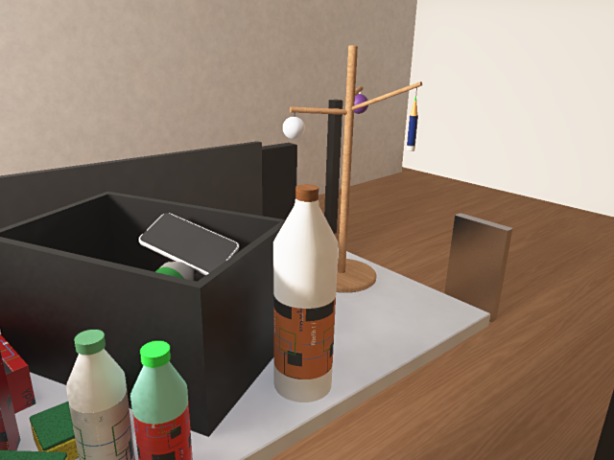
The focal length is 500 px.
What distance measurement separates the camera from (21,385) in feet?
2.229

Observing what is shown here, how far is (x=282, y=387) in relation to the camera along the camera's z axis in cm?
73.0

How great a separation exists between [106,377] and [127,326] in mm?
118

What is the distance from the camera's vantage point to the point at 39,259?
0.673m

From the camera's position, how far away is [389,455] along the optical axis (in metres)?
1.801

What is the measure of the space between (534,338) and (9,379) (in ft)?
8.082

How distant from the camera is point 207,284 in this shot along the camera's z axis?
1.944 feet

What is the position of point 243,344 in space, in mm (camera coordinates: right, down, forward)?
(-91, 163, 709)

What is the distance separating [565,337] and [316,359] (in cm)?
229.6

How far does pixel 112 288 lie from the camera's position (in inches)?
25.03

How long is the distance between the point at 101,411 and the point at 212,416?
163 mm

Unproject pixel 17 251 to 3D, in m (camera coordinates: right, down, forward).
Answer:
(-0.405, 0.030, 0.686)

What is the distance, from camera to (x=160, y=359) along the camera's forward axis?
51.9 cm

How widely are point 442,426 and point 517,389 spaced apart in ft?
1.466

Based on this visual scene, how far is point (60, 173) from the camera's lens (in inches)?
43.48

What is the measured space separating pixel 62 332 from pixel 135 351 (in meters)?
0.132

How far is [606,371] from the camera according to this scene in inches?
91.12

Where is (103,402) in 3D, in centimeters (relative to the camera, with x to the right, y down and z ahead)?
(-22.0, 18.6, 53.3)
